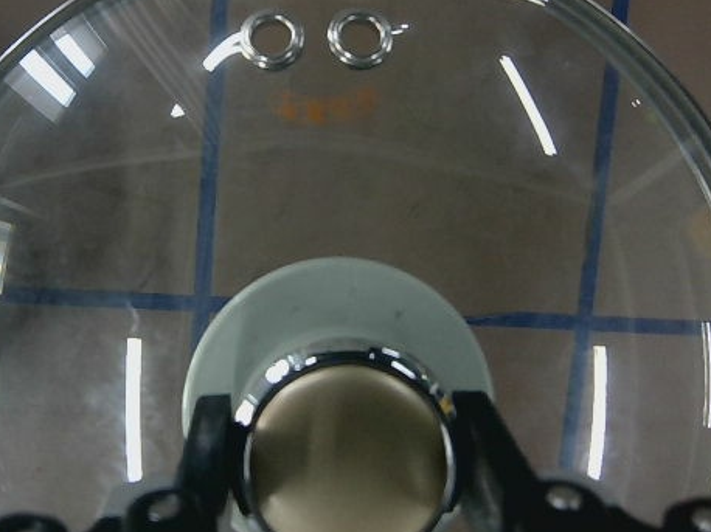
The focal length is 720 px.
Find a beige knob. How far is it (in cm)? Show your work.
Pixel: (350, 456)
Edges: (250, 452), (446, 452)
Span in pixels = 446 − 250 = 196 px
Physical span ≈ 3.6 cm
Distance from the camera = focal length × physical span ÷ span in pixels = 720 × 3.6 ÷ 196 = 13.2 cm
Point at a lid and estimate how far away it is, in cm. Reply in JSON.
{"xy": [612, 309], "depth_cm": 38.2}
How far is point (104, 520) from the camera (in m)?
0.113
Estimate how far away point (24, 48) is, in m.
0.196
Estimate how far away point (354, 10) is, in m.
0.207
